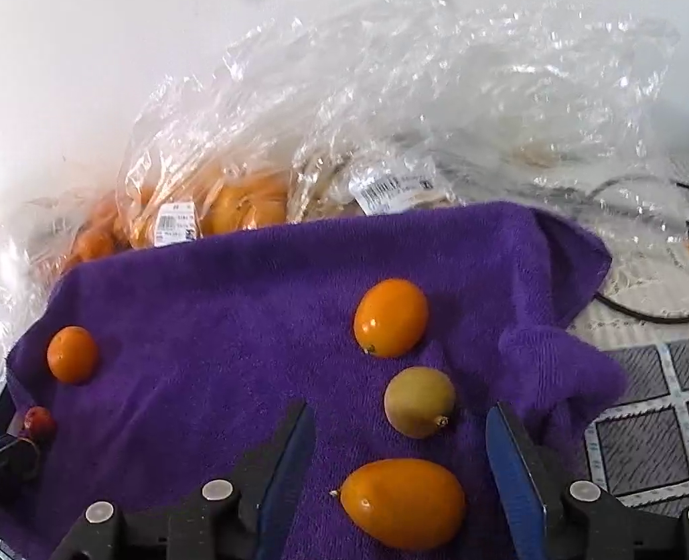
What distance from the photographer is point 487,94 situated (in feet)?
0.79

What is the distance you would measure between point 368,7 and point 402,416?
0.942 feet

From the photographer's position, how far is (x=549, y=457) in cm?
7.9

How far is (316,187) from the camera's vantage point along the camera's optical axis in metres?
0.27

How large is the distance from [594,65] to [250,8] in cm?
26.5

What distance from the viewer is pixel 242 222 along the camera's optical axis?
0.965ft

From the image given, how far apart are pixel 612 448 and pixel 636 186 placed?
0.18m

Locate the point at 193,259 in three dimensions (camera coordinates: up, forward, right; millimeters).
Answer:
(14, 258, -99)

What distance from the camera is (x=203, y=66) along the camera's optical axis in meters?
0.32

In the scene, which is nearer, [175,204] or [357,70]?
[357,70]

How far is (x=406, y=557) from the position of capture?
0.390 feet

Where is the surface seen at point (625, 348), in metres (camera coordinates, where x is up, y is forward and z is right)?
(-0.030, 0.155, 0.126)

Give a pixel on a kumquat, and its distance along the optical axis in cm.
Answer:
(403, 504), 11.5 cm

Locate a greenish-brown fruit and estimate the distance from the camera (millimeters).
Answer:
(419, 400), 145 millimeters

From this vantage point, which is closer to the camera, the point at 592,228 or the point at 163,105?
the point at 592,228

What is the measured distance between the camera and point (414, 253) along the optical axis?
217mm

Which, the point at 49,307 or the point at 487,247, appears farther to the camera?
the point at 49,307

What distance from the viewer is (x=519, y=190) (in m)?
0.24

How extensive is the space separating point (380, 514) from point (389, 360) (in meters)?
0.08
